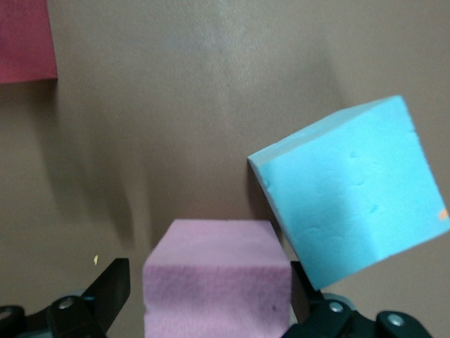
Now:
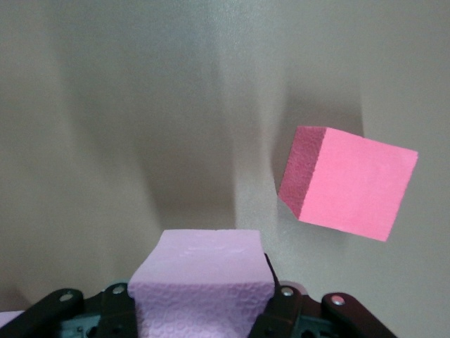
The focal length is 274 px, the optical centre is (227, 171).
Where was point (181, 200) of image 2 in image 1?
out of view
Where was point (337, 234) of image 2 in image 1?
out of view
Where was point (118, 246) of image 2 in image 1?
out of view
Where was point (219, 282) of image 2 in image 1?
moved
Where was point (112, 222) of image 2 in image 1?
out of view
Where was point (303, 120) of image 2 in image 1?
out of view
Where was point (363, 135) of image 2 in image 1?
out of view
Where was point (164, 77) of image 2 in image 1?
out of view
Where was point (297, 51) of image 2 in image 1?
out of view
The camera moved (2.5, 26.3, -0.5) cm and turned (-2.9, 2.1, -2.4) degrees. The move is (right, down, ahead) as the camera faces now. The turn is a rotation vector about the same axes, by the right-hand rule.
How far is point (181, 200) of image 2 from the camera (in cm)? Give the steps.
In image 1: out of view, so can't triangulate
Estimated depth ≈ 22.4 cm
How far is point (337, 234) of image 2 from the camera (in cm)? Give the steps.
In image 1: out of view, so can't triangulate
Estimated depth ≈ 23.4 cm
